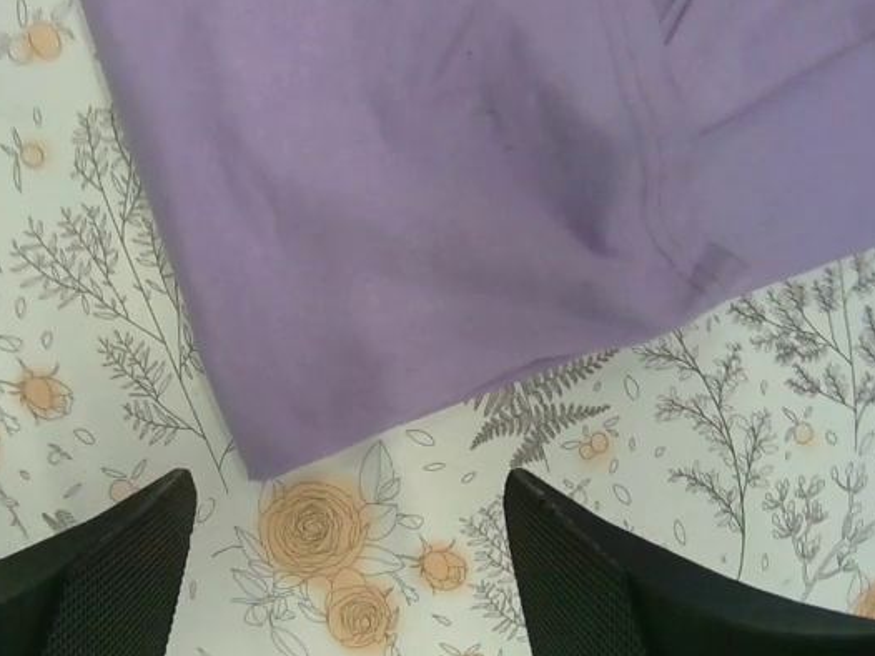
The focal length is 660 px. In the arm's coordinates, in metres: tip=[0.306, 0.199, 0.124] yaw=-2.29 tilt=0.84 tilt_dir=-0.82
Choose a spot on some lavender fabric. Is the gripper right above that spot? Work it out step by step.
Lavender fabric: at (425, 197)
Spot straight below the gripper: (319, 438)
Gap right in the image: about 0.041 m
Gap up in the image: about 0.096 m
Image right, in the arm's axes = (cos(yaw), sin(yaw)) = (cos(-2.29), sin(-2.29)) = (-0.659, -0.752)
Image up, in the arm's axes = (-sin(yaw), cos(yaw)) = (0.752, -0.659)
Move = gap right * image right + gap up * image up = 0.041 * (-0.659, -0.752) + 0.096 * (0.752, -0.659) = (0.045, -0.094) m
Goal = tip + move = (0.306, 0.199) + (0.045, -0.094) = (0.351, 0.105) m
Distance to move = sqrt(0.045^2 + (-0.094)^2) = 0.104 m
Lined up (within 0.02 m)? 0.104 >= 0.02, so no
